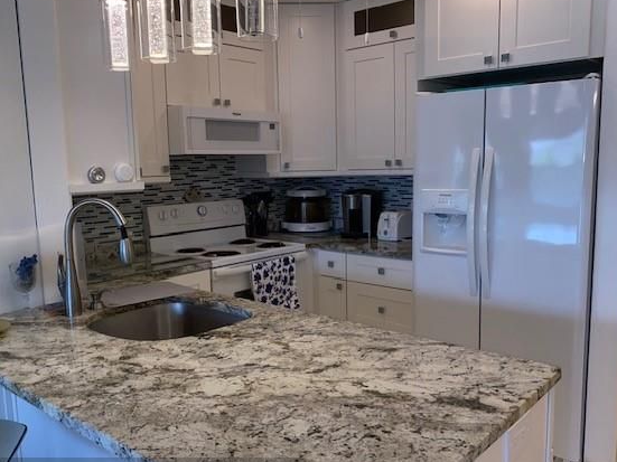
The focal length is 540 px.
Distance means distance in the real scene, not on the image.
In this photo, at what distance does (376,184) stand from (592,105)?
73.8 inches

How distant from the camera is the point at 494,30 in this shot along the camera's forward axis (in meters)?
2.38

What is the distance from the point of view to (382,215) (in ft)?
11.5

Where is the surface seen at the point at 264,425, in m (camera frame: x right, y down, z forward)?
(-0.08, 0.36, 1.00)

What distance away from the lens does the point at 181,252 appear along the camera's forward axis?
3281 millimetres

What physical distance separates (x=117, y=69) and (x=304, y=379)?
1.01 metres

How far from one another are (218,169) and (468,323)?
200cm

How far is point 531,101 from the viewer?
2.23 meters

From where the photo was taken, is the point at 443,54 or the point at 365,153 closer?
the point at 443,54

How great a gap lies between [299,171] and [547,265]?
1806 mm

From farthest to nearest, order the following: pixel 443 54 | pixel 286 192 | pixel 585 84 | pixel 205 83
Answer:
pixel 286 192 → pixel 205 83 → pixel 443 54 → pixel 585 84

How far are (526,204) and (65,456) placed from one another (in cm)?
192

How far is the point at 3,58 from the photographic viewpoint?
1767 millimetres

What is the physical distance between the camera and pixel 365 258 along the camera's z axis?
3.22 m

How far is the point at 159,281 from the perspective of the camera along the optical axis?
2376mm

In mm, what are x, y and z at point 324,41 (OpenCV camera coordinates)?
(102, -1237, 3525)

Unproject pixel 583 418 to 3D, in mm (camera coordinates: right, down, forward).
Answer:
(1176, 803, 2304)

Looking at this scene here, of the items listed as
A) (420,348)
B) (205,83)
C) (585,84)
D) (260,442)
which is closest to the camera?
(260,442)

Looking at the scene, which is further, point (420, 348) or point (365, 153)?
point (365, 153)

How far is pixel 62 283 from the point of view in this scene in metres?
1.77

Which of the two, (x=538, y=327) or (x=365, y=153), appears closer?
(x=538, y=327)

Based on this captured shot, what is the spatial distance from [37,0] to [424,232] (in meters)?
1.87

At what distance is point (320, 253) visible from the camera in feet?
11.3
